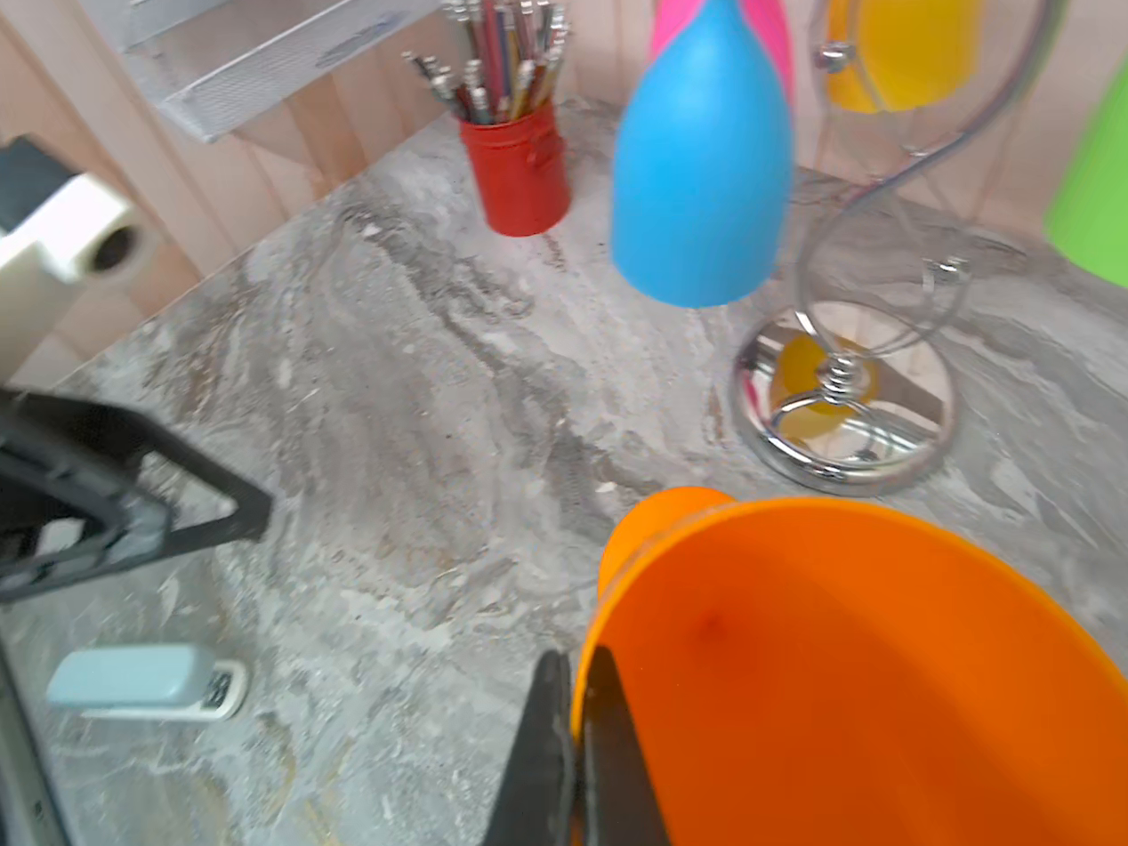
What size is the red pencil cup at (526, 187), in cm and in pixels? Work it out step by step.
Real size ≈ 10.5 cm
Endpoints: (507, 123), (540, 232)
Size in the image = √((540 − 507)² + (232 − 123)²) = 114 px
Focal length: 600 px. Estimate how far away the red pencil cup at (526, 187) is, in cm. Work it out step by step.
Distance from the camera = focal length × real size / size in the image = 600 × 10.5 / 114 = 55.3 cm
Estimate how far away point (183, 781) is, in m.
0.337
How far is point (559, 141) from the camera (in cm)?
54.5
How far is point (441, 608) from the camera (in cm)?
37.6
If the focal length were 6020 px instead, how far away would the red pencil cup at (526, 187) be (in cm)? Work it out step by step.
Distance from the camera = focal length × real size / size in the image = 6020 × 10.5 / 114 = 554.5 cm
